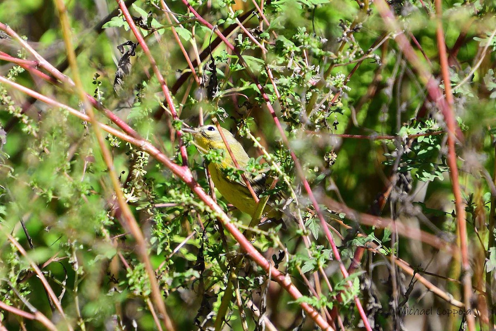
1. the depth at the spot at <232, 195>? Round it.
0.48 meters
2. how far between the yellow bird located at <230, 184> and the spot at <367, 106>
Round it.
0.11 meters
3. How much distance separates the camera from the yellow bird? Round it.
0.48 meters
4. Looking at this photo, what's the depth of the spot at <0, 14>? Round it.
0.49 meters
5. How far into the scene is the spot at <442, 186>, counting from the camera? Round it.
0.47 meters
